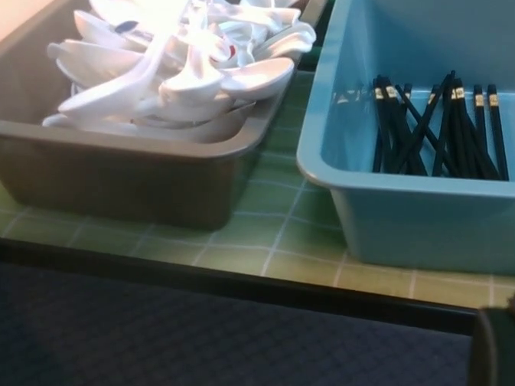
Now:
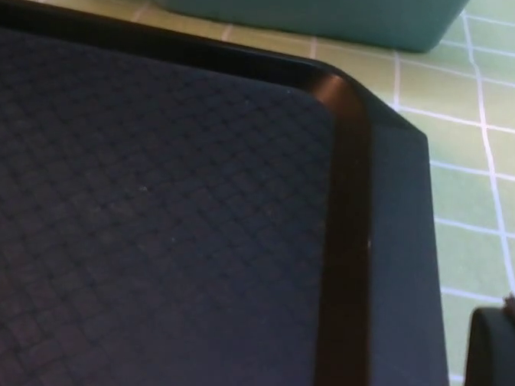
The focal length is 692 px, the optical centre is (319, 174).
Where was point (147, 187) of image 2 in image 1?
out of view
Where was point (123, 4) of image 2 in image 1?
[325, 259]
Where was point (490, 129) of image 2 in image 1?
out of view
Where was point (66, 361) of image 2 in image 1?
out of view
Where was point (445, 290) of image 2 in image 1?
out of view
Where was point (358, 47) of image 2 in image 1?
out of view
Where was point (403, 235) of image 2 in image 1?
out of view
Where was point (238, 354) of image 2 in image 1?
out of view
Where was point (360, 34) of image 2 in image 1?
out of view
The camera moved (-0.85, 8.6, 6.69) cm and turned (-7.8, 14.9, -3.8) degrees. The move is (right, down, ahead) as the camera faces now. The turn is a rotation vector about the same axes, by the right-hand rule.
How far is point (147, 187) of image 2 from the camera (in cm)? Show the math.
Same point in image 1: out of view, so can't triangulate
Estimated depth ≈ 28.7 cm
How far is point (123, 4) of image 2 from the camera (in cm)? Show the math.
Same point in image 1: (325, 259)
Lens distortion: small
Without the rotation = (325, 259) rotated by (7.8, -14.9, 3.8) degrees = (139, 159)
Shift in y = 159 − 4 = 155 px
Pixels from centre = 159 − 174 = -15 px
Depth = (focal length × move down − pixels from centre × move ahead) ÷ shift = (692 × 8.6 − (-15) × 6.69) ÷ 155 = (5951.2 − (-100.35)) ÷ 155 = 6051.55 ÷ 155 = 39.0 cm
